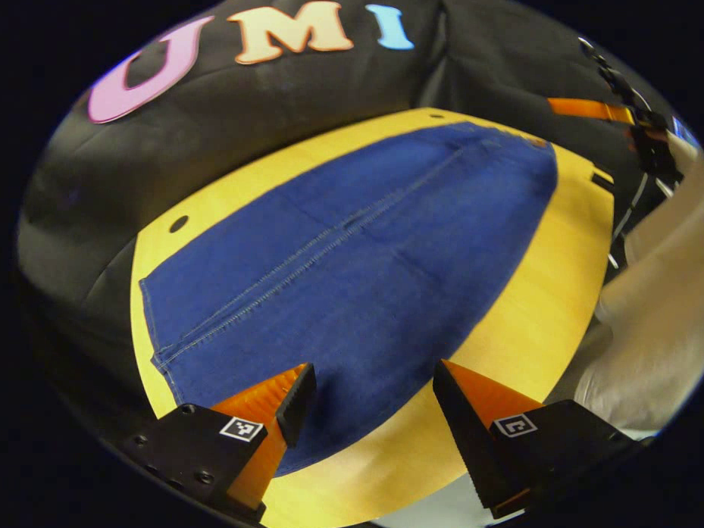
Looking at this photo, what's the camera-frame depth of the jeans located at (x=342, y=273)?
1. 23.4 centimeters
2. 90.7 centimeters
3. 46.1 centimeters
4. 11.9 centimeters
1
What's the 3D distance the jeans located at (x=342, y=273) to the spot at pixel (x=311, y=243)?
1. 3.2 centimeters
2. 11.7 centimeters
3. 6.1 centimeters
3
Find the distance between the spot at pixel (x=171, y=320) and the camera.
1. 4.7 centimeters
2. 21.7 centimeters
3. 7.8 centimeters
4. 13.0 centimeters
2
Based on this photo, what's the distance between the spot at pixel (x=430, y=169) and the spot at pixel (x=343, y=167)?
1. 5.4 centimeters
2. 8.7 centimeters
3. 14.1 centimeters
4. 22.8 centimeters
3
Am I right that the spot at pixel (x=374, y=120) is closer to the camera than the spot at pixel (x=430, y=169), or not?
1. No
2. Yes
1
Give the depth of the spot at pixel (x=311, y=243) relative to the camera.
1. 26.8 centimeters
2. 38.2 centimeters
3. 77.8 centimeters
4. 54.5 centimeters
1
